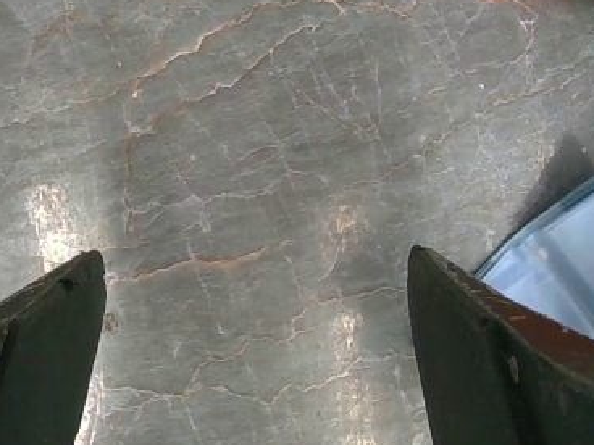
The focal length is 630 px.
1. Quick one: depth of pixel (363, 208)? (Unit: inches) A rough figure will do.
12 in
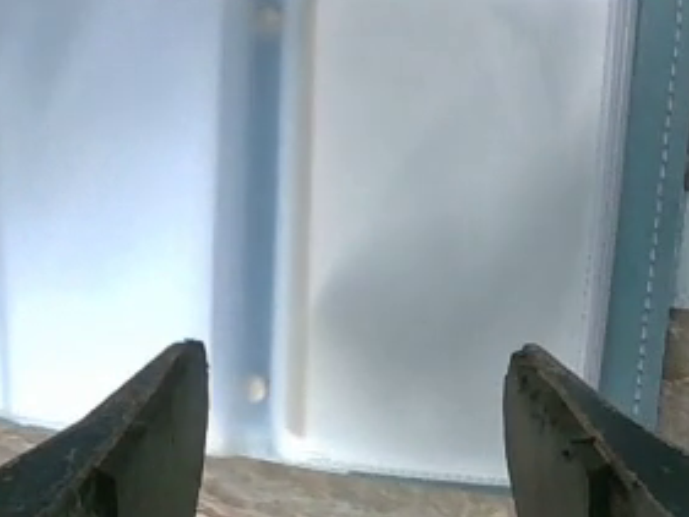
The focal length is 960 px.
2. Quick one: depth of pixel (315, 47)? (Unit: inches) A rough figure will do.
7 in
